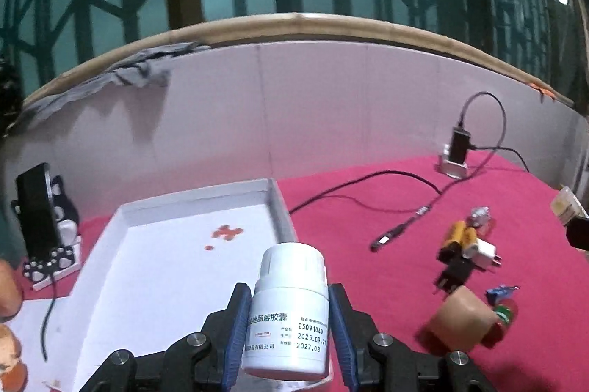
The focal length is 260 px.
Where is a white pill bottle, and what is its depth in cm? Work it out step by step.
Location: (288, 312)
Edge pixels: (249, 311), (329, 312)
Apparent span = sqrt((329 - 249)^2 + (312 - 311)^2) = 80 px
Real span: about 3.2 cm
Distance from the camera = focal length * real span / apparent span = 260 * 3.2 / 80 = 10.4 cm
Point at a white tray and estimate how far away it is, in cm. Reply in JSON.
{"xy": [189, 273], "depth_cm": 28.9}
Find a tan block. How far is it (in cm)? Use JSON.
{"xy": [460, 320], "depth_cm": 17.0}
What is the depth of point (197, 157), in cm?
41.2
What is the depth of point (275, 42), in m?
0.342
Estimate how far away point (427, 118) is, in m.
0.485
